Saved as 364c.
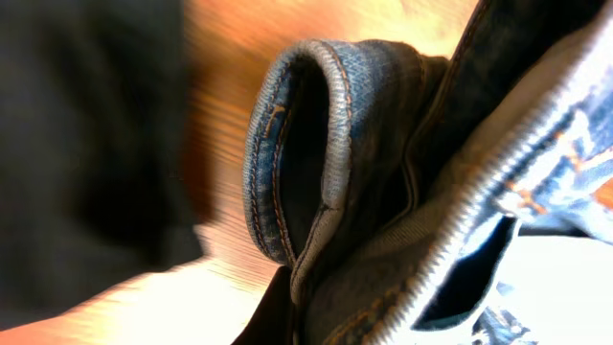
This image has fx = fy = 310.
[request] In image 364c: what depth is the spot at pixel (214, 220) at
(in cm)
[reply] 24.6 cm.
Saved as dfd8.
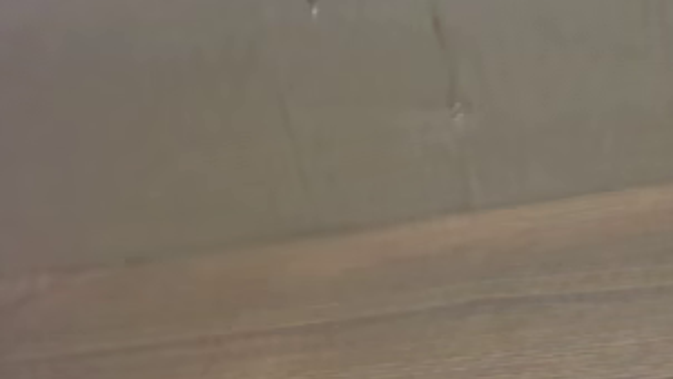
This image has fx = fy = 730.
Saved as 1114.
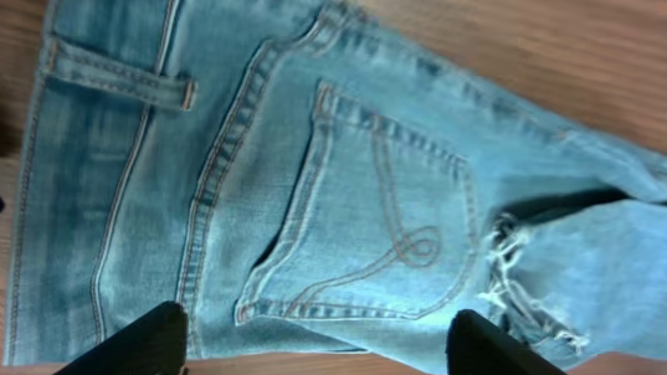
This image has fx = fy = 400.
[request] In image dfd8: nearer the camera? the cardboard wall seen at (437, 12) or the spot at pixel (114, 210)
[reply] The cardboard wall seen at (437, 12).
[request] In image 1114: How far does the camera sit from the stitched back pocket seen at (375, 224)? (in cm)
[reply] 25.9 cm.
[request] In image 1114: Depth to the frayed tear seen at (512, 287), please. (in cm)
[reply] 32.5 cm.
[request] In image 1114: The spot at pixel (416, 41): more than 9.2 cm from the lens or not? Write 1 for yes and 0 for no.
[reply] 1
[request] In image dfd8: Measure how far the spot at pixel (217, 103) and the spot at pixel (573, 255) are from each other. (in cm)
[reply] 34.3 cm.
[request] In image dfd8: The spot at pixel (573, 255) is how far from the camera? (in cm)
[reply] 51.3 cm.
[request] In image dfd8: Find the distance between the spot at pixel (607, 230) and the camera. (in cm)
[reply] 53.1 cm.
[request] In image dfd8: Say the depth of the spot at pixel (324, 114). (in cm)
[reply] 65.1 cm.
